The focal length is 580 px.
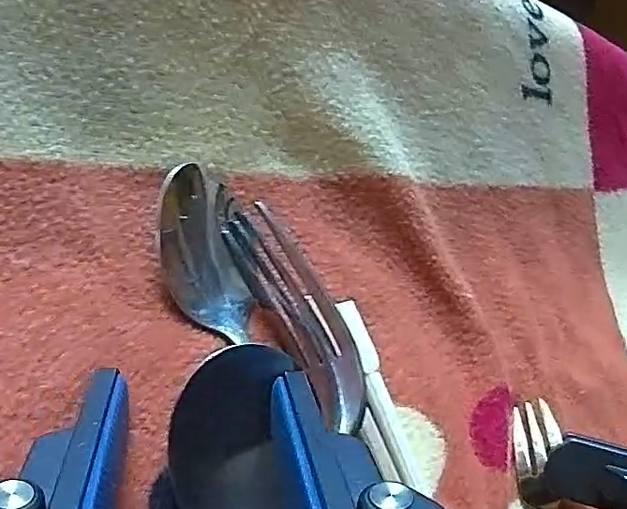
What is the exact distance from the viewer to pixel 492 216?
0.724 feet

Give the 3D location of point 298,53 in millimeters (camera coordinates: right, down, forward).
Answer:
(-3, -63, 177)

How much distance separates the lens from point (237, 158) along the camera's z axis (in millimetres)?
166

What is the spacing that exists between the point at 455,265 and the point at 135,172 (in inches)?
4.33

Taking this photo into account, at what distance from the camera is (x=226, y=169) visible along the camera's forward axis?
0.16 m

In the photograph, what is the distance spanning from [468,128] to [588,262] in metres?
0.10

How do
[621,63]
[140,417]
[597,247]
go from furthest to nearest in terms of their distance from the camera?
[621,63] → [597,247] → [140,417]

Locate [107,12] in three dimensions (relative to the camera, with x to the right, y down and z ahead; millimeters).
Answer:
(-55, -67, 142)

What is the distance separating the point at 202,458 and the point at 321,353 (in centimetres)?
4.1

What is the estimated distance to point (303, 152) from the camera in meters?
0.18

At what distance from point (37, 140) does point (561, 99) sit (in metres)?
0.24

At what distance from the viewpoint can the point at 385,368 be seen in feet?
0.54

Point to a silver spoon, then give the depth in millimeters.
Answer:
(196, 240), 142 millimeters

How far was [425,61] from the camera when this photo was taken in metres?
0.21

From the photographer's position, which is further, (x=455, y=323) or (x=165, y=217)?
(x=455, y=323)

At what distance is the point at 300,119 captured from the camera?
0.583ft

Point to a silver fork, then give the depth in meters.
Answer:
(290, 287), 0.148 meters

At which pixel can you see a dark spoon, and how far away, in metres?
(233, 465), 0.120 metres

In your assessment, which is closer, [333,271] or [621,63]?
[333,271]

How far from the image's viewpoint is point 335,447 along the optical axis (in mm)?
98
